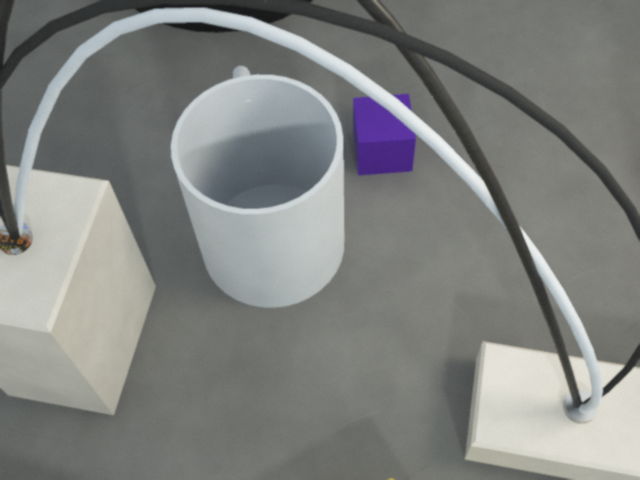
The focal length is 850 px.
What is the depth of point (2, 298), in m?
0.390
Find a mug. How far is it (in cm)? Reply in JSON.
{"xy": [259, 168], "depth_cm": 54.1}
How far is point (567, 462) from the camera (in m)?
0.437
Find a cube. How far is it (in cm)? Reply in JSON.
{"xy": [381, 138], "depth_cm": 53.4}
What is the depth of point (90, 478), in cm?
46.9
